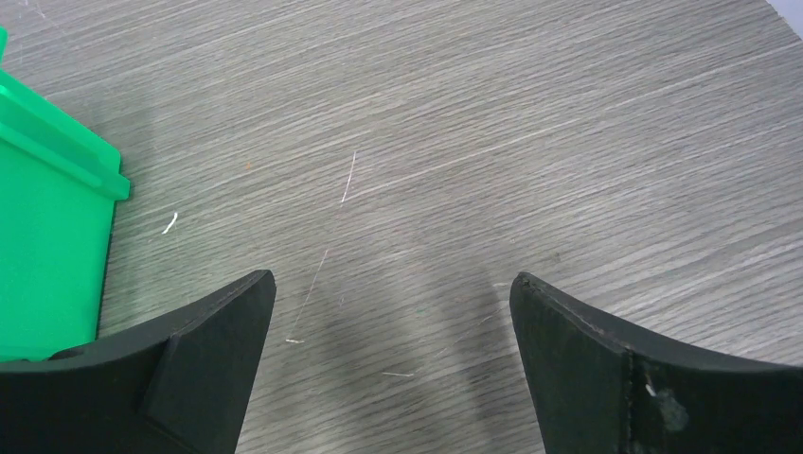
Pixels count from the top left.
### Range to the green bin located at [62, 182] in metres? Answer in JSON.
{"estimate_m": 0.171}

### Does the green bin located at [62, 182] lie left or right of the jaws? Answer in JSON.
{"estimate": "left"}

